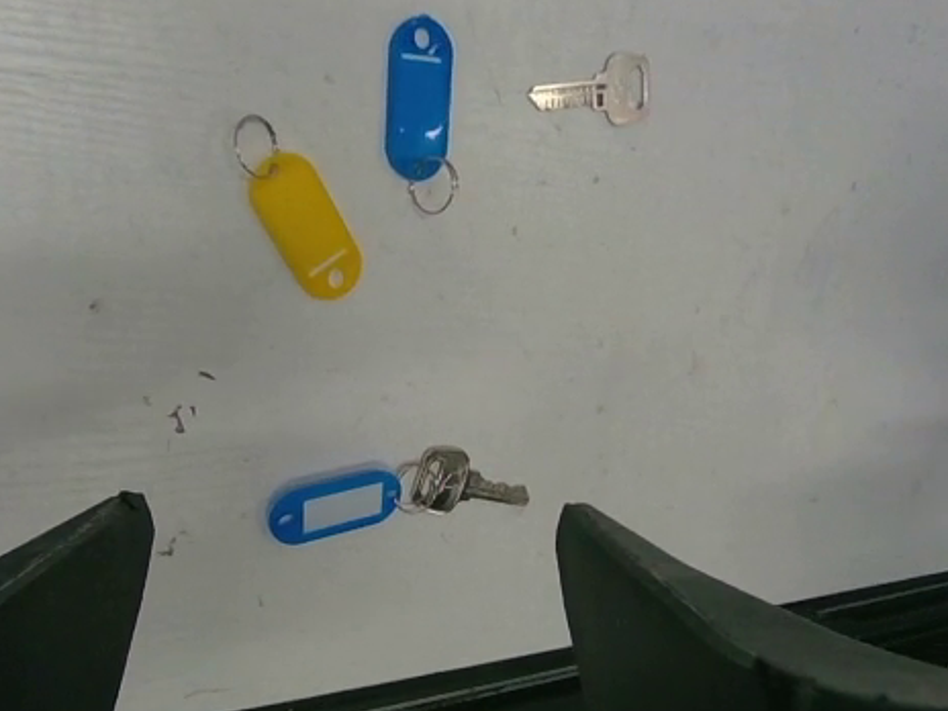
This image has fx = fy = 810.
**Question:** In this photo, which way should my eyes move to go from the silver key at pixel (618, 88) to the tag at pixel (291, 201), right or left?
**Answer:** left

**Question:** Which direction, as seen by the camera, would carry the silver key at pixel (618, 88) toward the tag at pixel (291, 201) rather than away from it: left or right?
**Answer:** left

